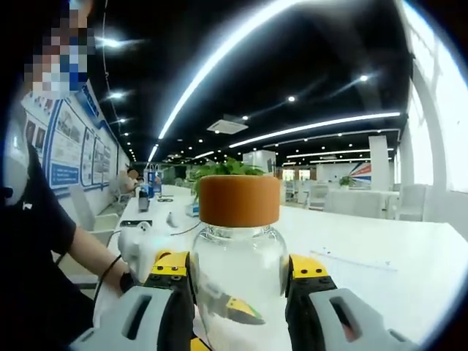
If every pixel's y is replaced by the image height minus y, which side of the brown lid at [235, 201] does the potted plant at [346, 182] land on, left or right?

Right.

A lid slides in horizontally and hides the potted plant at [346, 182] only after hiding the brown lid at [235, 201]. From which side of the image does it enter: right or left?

Left.

